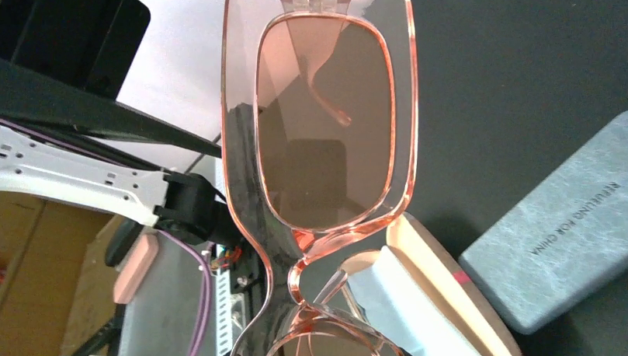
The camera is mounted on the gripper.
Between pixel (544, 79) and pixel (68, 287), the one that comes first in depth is pixel (544, 79).
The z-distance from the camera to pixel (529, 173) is 283 mm.
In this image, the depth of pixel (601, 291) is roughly 223 mm.
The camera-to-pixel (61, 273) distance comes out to 3092 mm.
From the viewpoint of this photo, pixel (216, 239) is 500 mm away.
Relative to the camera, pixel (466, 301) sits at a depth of 241 mm.
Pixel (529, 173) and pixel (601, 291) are 100 mm apart.
